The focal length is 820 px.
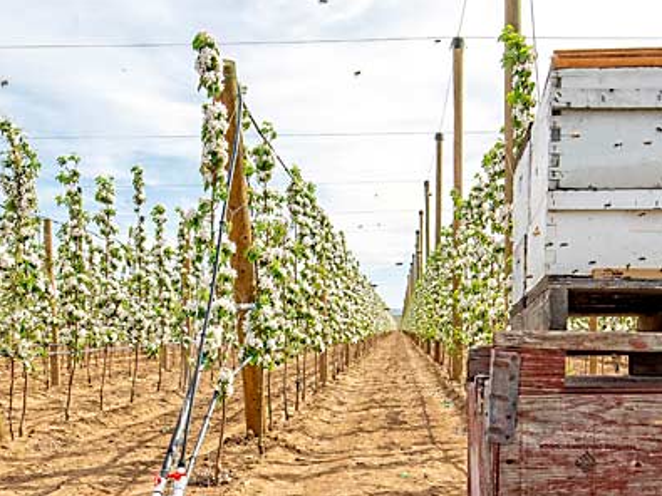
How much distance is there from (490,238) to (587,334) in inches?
420

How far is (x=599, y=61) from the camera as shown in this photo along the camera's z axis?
10.8 feet

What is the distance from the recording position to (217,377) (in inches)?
348

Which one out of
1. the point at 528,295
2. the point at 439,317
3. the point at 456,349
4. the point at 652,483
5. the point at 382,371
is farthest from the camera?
the point at 382,371

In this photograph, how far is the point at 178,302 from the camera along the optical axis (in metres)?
11.7

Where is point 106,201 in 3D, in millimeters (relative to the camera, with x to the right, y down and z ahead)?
(-4415, -906, 16630)

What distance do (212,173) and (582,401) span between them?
670 cm

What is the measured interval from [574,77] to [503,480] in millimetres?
1605

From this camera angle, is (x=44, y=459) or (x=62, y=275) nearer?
(x=44, y=459)

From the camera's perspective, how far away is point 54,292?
1669 centimetres

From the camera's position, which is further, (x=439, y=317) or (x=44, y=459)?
(x=439, y=317)

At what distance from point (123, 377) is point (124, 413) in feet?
28.7

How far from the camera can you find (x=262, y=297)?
9.64 meters

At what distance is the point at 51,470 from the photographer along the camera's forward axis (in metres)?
10.5

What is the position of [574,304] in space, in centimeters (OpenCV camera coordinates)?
(125, 29, 413)

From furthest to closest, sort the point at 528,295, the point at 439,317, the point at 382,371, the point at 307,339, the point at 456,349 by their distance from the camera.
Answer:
the point at 382,371, the point at 439,317, the point at 456,349, the point at 307,339, the point at 528,295

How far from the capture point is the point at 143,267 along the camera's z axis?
792 inches

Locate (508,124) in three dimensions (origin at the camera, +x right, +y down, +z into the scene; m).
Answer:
(2.32, -1.59, 10.56)

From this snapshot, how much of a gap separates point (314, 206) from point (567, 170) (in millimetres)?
12315

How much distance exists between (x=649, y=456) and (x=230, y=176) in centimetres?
640

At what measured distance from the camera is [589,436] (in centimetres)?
292

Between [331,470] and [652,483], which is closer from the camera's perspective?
[652,483]

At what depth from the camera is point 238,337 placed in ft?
31.8
